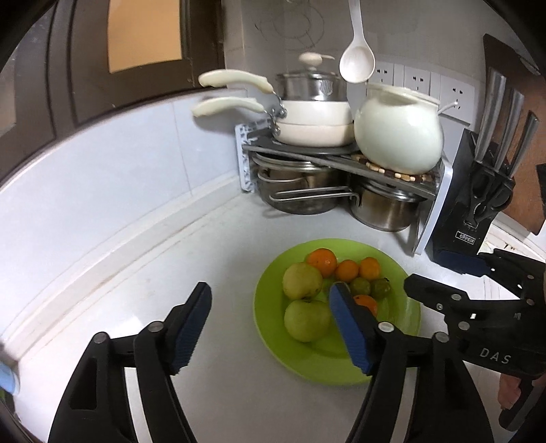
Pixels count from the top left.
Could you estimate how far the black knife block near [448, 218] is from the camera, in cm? 24.9 centimetres or so.
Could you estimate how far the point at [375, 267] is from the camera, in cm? 25.8 centimetres or so.
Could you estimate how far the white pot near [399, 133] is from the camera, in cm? 21.9 centimetres or so.
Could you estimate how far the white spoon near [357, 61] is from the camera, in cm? 26.1 centimetres or so.
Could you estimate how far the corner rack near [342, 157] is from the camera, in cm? 32.0 centimetres or so.
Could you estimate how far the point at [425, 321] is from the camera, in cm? 21.0 centimetres or so.
